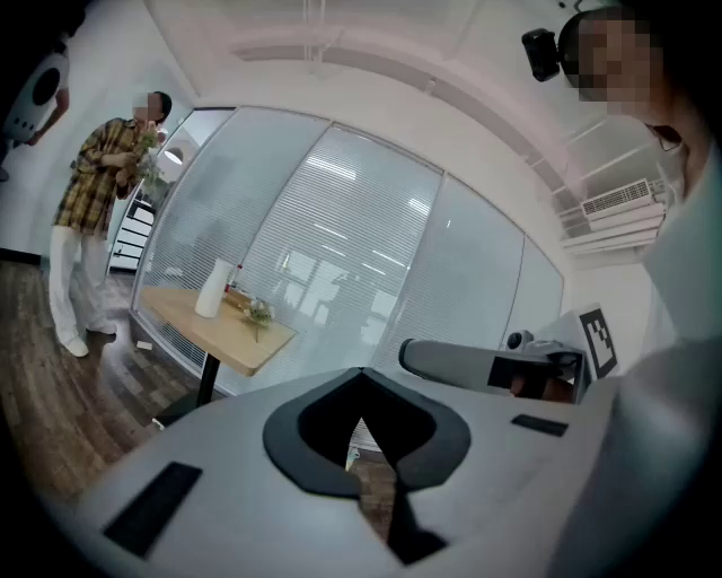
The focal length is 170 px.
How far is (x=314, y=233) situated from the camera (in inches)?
43.29

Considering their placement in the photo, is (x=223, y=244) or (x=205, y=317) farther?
(x=223, y=244)

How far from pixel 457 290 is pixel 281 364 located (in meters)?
1.374

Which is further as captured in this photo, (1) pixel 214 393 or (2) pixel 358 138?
(2) pixel 358 138

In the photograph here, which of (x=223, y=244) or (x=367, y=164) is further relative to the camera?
(x=367, y=164)

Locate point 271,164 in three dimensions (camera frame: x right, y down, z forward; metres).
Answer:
(-0.692, -0.956, 1.059)

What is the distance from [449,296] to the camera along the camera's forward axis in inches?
46.70

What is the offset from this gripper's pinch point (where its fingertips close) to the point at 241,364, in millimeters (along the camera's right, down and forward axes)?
(-359, 173, 310)

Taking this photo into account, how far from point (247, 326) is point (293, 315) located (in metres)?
0.375

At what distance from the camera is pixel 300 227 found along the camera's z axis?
108.9 cm

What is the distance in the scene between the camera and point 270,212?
106.3 centimetres

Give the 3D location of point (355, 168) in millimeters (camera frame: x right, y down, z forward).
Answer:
(-38, -917, 1158)

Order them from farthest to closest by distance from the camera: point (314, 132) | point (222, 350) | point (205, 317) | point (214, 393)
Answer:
point (314, 132)
point (214, 393)
point (205, 317)
point (222, 350)

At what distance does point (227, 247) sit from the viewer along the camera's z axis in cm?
99.9

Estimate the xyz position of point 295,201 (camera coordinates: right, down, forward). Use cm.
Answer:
(-46.6, -61.1, 108.9)

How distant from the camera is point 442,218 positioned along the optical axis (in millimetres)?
1217

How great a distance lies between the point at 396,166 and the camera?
120.3 cm

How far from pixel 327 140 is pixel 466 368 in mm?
1682

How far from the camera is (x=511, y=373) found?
0.077 m

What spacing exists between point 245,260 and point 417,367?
126.5 cm

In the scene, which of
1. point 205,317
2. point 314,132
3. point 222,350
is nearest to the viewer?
point 222,350

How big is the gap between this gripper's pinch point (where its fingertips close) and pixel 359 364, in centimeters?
109.4

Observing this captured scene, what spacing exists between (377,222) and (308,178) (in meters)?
0.613

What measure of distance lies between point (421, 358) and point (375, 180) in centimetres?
137.5

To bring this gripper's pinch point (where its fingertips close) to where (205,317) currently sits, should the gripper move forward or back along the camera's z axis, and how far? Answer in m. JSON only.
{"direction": "forward", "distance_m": 0.427}

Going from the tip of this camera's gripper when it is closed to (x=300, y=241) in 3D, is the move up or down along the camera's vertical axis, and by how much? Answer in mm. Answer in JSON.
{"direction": "up", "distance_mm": 367}

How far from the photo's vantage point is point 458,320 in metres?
1.189
